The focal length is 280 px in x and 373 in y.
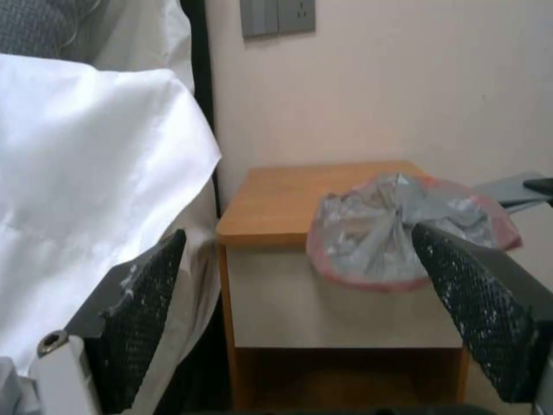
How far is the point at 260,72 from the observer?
0.682 metres

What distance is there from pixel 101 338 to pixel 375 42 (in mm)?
714

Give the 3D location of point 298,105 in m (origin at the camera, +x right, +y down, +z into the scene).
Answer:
(0.055, -0.194, 0.695)

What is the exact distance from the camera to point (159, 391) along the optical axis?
0.363 m

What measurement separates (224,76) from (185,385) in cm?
52.6

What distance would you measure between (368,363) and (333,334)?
0.314 meters

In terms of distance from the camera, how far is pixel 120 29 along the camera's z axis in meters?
0.488

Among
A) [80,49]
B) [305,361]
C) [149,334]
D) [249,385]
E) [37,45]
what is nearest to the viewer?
[149,334]

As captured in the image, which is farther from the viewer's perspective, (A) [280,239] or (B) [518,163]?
(B) [518,163]

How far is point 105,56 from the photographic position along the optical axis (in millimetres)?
471

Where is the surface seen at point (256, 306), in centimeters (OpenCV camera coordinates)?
(-3.4, 12.1, 46.6)

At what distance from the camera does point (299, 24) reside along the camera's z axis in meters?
0.647

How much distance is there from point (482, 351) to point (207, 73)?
68.7cm

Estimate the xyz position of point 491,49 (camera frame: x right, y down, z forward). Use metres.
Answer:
(0.493, -0.275, 0.636)

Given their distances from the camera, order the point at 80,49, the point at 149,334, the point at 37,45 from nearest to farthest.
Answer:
the point at 149,334
the point at 37,45
the point at 80,49

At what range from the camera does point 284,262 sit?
440 mm

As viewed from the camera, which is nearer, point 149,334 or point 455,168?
point 149,334

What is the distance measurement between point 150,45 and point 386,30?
1.672ft

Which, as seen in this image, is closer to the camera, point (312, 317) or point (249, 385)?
point (312, 317)

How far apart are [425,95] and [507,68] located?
0.183 metres

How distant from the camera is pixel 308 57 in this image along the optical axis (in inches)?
26.20

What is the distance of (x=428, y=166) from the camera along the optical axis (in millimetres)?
712

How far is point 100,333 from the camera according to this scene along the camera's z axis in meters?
0.070
